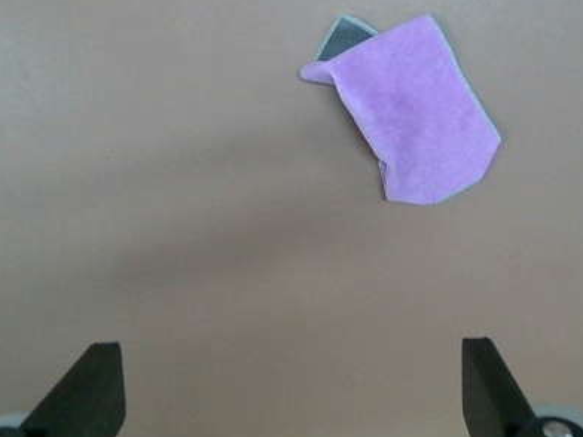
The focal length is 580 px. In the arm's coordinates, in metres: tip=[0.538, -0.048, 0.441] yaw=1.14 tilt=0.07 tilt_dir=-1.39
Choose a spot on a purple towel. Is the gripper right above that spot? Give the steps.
Purple towel: pixel (408, 95)
Going straight down, the gripper lands at: (343, 129)
Error right in the image ≈ 0.067 m
Error up in the image ≈ 0.036 m
Image right, in the arm's axes = (cos(yaw), sin(yaw)) = (cos(1.14), sin(1.14)) = (0.418, 0.909)
Image up, in the arm's axes = (-sin(yaw), cos(yaw)) = (-0.909, 0.418)
Move = error right × image right + error up × image up = 0.067 × (0.418, 0.909) + 0.036 × (-0.909, 0.418) = (-0.005, 0.076) m
Target = tip + move = (0.538, -0.048) + (-0.005, 0.076) = (0.533, 0.028) m
Distance to move = √((-0.005)² + 0.076²) = 0.076 m
Lined up (within 0.02 m)? 0.076 ≥ 0.02, so no
